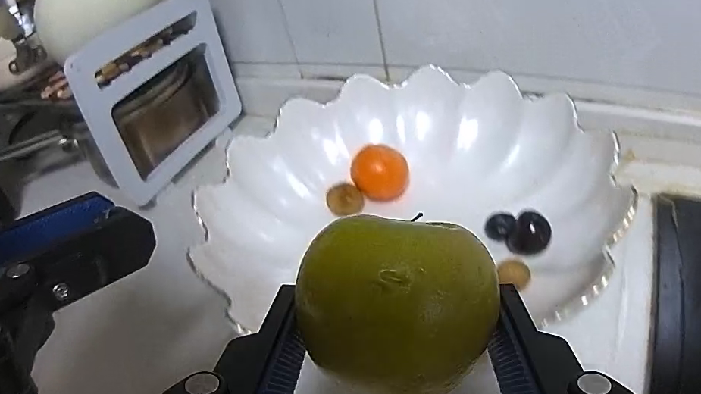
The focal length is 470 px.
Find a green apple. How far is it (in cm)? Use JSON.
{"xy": [395, 302], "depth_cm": 9.2}
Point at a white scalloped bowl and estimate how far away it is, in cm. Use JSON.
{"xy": [484, 148], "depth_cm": 37.7}
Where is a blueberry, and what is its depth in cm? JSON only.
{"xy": [530, 237], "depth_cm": 28.6}
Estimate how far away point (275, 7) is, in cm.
45.2
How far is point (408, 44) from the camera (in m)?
0.420
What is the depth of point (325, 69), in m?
0.477
